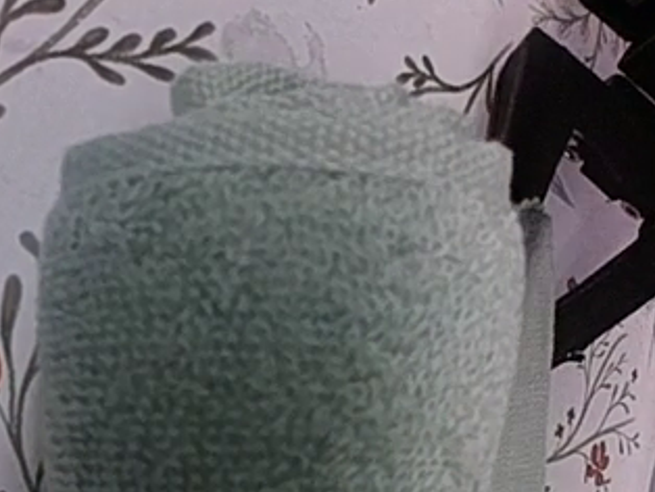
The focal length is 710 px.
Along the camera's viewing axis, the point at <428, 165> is 3 inches out.
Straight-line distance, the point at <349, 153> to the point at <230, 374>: 1 inch.
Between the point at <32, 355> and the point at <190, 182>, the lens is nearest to the point at <190, 182>.
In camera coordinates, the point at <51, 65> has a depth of 4 inches.
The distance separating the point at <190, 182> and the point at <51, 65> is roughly 2 inches.
